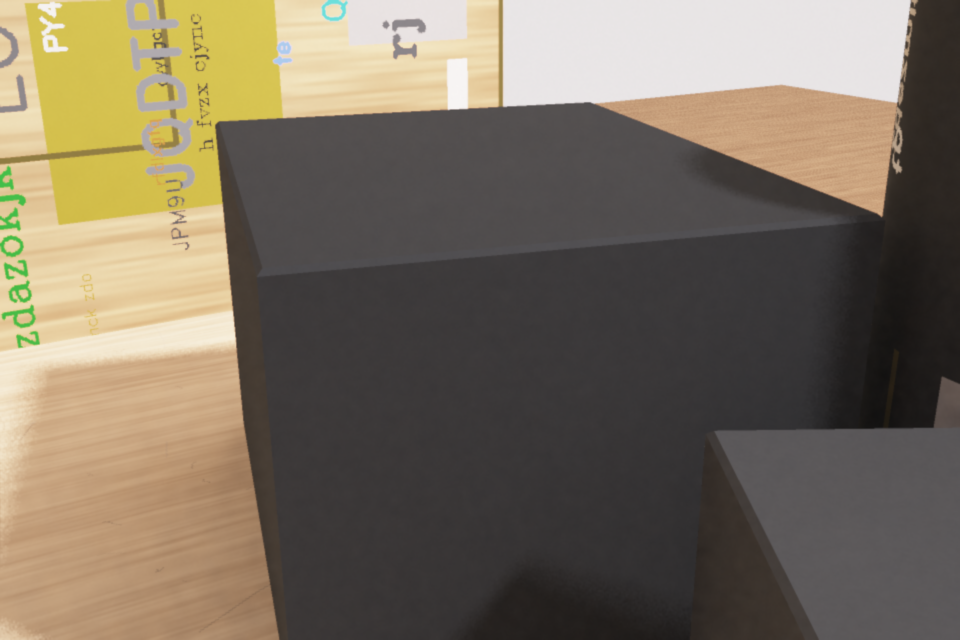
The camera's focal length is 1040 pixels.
Identify whichever of the point at <408, 477> and the point at <227, 563> lies farther from the camera. point at <227, 563>
Guess how far the point at <541, 327> is from the lens. I need it in metres. 0.135
Quick check: how far is the box at <517, 359> from the point at <408, 477> in metres? 0.021
Compute the depth of the box at <517, 359> in camera coordinates. I need it in metres. 0.136
Depth reading at the point at <297, 471> in metres? 0.133
Can you estimate how far the point at <604, 462> is from the point at <227, 563> in metres? 0.084
Tell me the distance from the viewpoint to the point at <503, 362>. I need it in metres. 0.136
